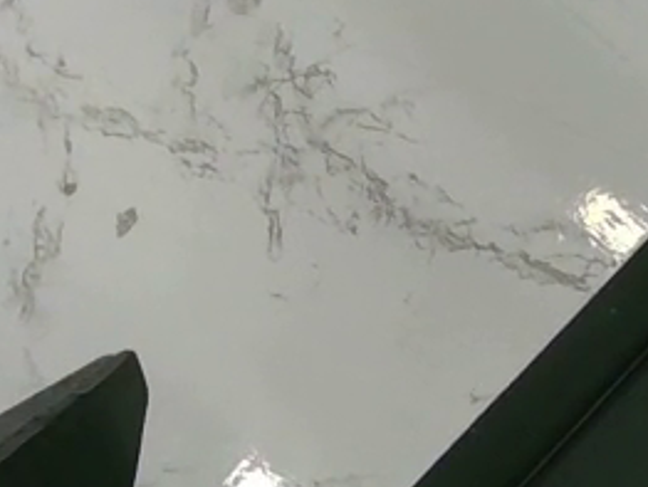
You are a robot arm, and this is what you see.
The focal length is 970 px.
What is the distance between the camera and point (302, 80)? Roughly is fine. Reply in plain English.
Estimated at 36 centimeters.
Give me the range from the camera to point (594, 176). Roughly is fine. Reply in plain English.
Roughly 34 centimeters.
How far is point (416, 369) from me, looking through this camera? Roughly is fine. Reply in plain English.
Looks like 34 centimeters.
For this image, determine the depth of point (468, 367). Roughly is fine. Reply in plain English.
I'd say 34 centimeters.
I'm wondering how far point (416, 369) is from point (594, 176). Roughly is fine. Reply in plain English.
That's roughly 9 centimeters.
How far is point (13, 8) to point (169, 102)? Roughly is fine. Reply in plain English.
~7 centimeters
